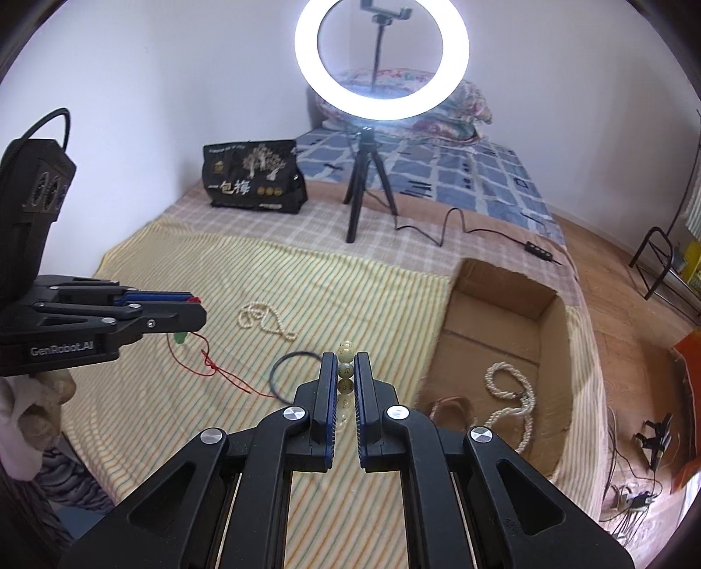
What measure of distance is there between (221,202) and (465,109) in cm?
93.4

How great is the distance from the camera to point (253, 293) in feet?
1.232

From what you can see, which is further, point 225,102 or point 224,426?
point 225,102

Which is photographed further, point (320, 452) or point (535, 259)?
point (535, 259)

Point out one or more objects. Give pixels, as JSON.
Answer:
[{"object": "red cord", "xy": [216, 369]}, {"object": "white pearl strand", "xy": [510, 394]}, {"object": "thin dark ring", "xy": [285, 372]}]

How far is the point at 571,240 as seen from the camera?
111.6 centimetres

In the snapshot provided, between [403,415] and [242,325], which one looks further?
[242,325]

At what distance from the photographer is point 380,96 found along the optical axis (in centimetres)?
32.5

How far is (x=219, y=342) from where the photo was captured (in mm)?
318

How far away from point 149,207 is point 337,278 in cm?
51.6

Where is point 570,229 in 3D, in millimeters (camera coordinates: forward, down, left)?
(1194, -379, -1381)

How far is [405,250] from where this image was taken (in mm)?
449

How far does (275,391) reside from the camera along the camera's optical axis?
0.907 ft

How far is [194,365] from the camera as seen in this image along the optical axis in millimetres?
294

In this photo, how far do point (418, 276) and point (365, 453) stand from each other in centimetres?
35.6

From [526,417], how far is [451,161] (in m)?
0.885

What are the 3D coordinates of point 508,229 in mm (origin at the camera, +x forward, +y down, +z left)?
(513, -138, -365)

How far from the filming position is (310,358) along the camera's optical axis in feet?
1.013
